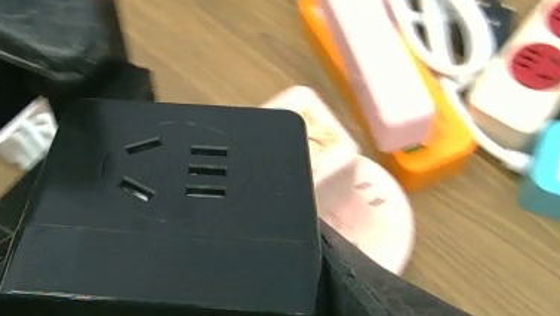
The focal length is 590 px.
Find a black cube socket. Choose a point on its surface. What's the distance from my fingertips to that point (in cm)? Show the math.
Where the fingertips would meet: at (173, 231), depth ≈ 14.9 cm
Black cube socket: at (159, 315), depth ≈ 10.1 cm
Forward = object depth − fingertip depth = 10.1 − 14.9 = -4.8 cm
Right of the fingertips ≈ -0.1 cm
Down from the fingertips ≈ 0.8 cm
Total distance = √(forward² + right² + down²) = √((-4.8)² + (-0.1)² + 0.8²) = 4.9 cm
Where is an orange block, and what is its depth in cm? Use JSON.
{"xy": [422, 165], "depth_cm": 35.0}
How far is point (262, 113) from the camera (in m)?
0.137
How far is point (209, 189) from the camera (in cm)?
11.8
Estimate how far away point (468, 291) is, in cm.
33.9
